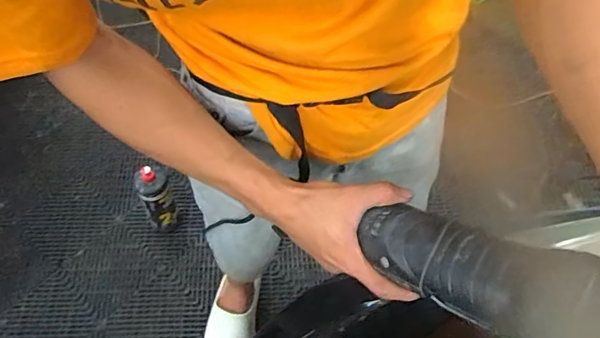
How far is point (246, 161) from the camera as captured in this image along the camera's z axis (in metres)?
0.437

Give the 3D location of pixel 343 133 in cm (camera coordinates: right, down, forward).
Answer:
(4.5, -3.6, 49.7)

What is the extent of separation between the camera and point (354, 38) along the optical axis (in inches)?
15.05

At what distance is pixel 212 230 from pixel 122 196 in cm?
62.8

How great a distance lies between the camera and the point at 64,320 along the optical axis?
1.182 m

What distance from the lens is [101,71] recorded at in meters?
0.397

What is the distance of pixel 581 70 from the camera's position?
298 mm

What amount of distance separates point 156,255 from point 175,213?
0.402 ft

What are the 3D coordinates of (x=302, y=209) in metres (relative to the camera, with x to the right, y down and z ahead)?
(0.002, 0.036, 0.433)

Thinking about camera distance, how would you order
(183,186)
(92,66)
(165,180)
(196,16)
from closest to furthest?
1. (196,16)
2. (92,66)
3. (165,180)
4. (183,186)

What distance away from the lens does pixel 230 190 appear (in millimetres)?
443

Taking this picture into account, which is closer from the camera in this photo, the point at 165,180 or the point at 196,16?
the point at 196,16

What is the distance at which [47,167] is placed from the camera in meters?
1.347

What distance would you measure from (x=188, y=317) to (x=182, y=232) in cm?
21.7

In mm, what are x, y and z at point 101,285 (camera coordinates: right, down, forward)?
(-506, 297, 1227)

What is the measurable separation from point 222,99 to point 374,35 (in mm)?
164

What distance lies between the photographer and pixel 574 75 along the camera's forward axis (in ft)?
0.992

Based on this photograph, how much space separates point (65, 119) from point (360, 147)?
1203 mm

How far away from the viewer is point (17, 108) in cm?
138.8

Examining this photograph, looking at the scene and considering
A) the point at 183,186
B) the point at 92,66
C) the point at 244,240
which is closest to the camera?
the point at 92,66

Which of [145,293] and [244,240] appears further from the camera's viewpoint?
[145,293]

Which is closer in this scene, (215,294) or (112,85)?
(112,85)

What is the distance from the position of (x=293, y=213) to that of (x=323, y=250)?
4.4 cm
